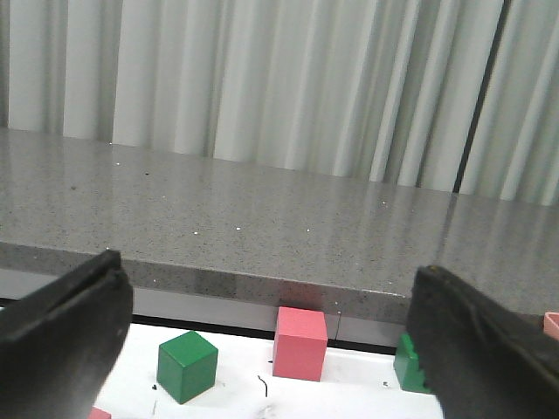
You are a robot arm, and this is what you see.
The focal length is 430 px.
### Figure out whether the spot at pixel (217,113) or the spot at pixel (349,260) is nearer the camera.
Between the spot at pixel (217,113) and the spot at pixel (349,260), the nearer to the camera turns out to be the spot at pixel (349,260).

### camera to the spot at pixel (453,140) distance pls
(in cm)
The camera's distance to the spot at pixel (453,140) comes out to 115.3 centimetres.

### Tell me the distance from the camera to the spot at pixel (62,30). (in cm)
The depth of the spot at pixel (62,30) is 110.3 centimetres.

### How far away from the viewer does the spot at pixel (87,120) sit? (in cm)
The spot at pixel (87,120) lies at roughly 115.2 centimetres from the camera.

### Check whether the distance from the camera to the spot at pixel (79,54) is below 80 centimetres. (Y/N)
N.

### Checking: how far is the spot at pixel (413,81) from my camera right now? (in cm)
The spot at pixel (413,81) lies at roughly 113.7 centimetres from the camera.

